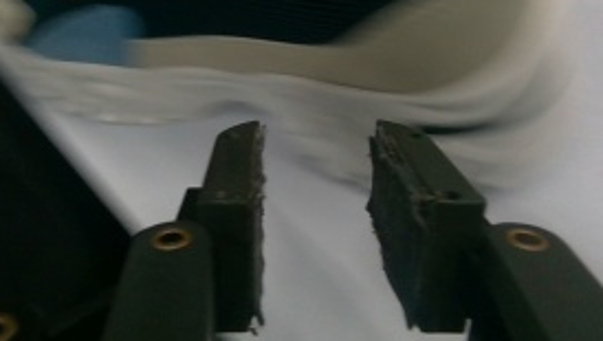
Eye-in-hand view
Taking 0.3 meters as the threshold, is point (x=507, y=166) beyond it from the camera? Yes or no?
No
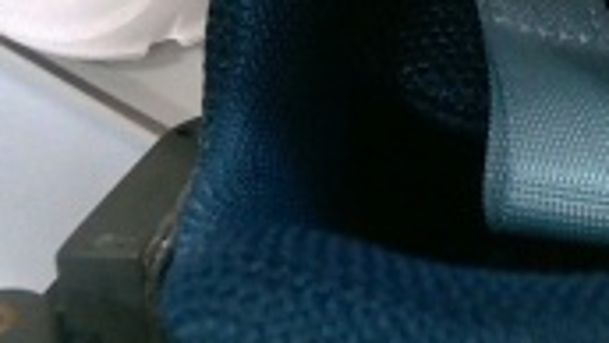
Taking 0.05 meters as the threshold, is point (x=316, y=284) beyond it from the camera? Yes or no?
Yes
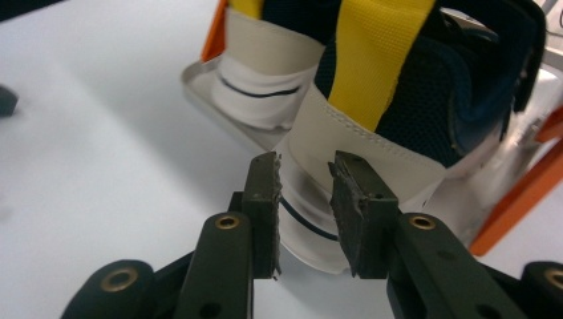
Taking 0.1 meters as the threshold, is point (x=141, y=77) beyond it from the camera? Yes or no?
Yes
